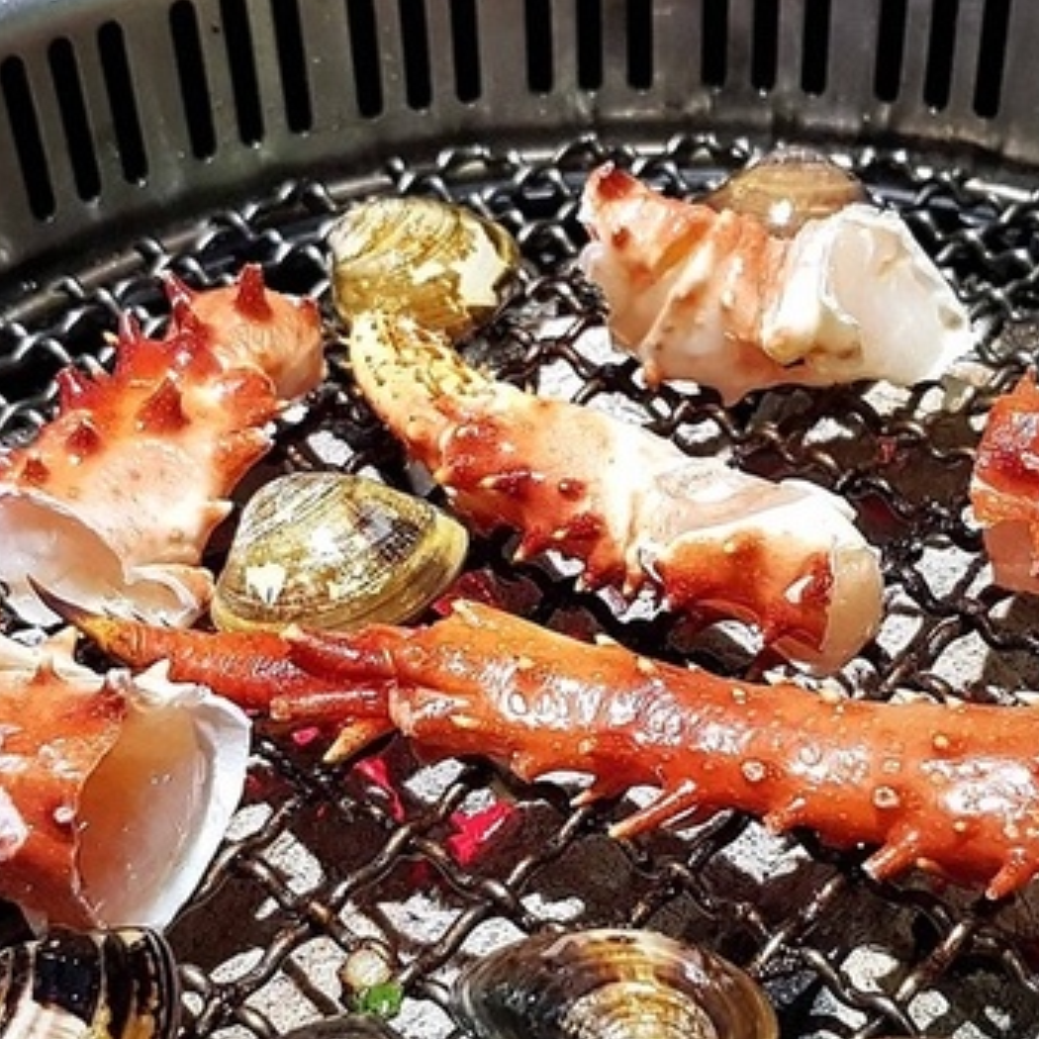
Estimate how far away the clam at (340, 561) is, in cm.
28.4
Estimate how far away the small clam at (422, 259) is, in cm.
33.8
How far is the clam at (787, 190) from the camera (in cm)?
35.4
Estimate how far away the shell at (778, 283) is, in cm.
32.6
